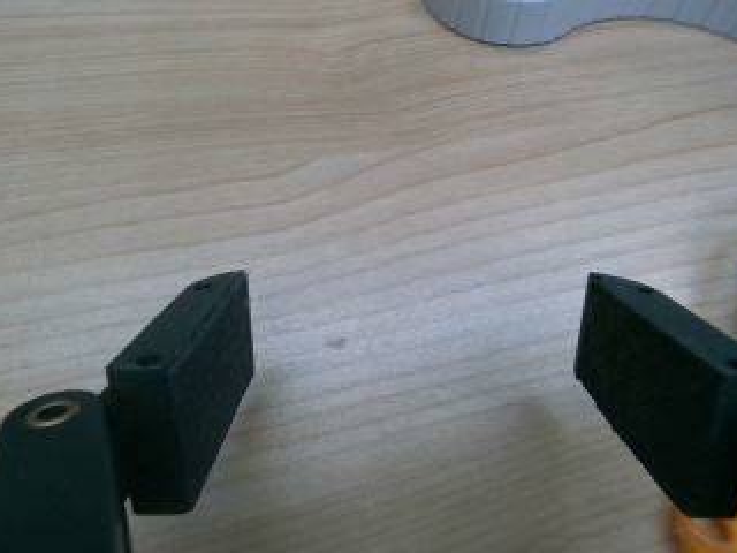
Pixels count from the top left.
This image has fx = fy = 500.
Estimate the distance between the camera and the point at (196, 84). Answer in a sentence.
Measured from the camera, the point at (196, 84) is 157 millimeters away.

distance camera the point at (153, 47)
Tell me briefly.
The point at (153, 47) sits 166 millimeters from the camera.

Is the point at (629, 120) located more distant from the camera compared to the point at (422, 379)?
yes

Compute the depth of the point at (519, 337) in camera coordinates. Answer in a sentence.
The range from the camera to the point at (519, 337) is 119 millimeters.

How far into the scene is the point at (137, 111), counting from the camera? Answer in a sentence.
The distance from the camera to the point at (137, 111) is 150 millimeters.

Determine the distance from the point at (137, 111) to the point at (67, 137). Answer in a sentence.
The vector from the point at (137, 111) to the point at (67, 137) has a length of 20 millimeters.

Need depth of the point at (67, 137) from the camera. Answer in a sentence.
From the viewpoint of this photo, the point at (67, 137) is 143 millimeters away.

